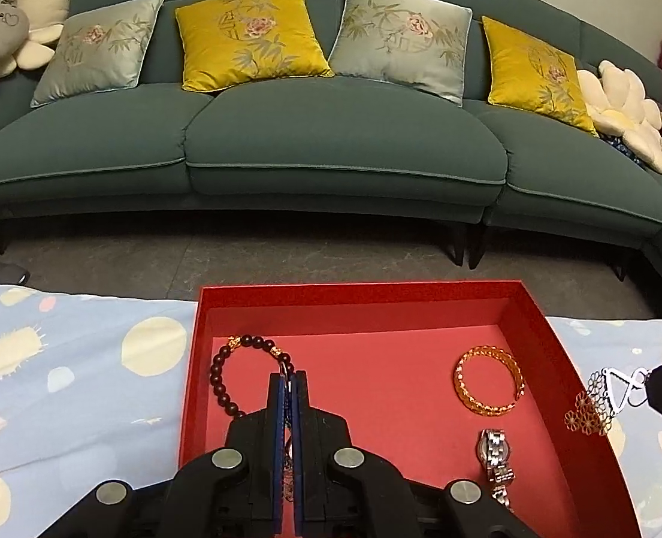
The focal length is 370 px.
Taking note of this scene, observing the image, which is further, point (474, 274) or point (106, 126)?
point (474, 274)

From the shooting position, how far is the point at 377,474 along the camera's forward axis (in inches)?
2.75

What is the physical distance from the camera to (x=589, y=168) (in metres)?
0.779

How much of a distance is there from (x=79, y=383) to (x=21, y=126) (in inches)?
37.05

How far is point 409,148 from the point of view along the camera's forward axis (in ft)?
2.376

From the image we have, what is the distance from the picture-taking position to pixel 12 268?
77.5cm

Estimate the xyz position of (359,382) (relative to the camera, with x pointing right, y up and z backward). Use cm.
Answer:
(2.0, -7.5, -23.9)

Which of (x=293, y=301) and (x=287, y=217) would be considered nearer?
(x=293, y=301)

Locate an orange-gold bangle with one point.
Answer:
[489,380]

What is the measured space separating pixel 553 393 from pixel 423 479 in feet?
0.368

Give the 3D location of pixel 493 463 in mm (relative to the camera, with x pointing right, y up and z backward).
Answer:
(104, -116, -191)

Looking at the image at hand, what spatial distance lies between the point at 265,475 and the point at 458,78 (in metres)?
1.171

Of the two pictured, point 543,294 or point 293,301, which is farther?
point 543,294

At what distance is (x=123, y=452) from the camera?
6.95 inches

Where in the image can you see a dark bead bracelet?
(246,377)

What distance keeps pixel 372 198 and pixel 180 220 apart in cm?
60.3

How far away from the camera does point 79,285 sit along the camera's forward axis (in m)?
0.806

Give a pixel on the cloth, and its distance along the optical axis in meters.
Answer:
[19,401], 0.181 meters

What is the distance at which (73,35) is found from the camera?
0.819 m

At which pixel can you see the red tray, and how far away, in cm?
[361,290], 24.7 cm

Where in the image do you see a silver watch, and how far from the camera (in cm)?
(496,466), 19.0 cm

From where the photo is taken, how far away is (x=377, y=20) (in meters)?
0.933
